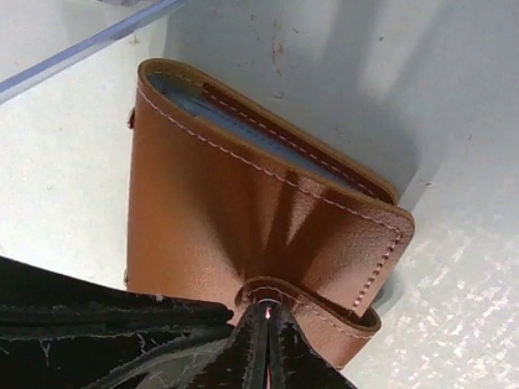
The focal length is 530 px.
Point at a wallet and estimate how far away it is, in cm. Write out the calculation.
Position in the image: (268, 221)
Endpoints: (131, 167), (395, 265)
Span in the image = sqrt((395 - 131)^2 + (265 - 167)^2) = 282 px
Real span: about 7.7 cm
Distance from the camera = focal length * real span / span in the image = 530 * 7.7 / 282 = 14.5 cm
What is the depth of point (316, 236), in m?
0.132
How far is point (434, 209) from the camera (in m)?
0.128
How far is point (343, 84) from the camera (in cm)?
12.0
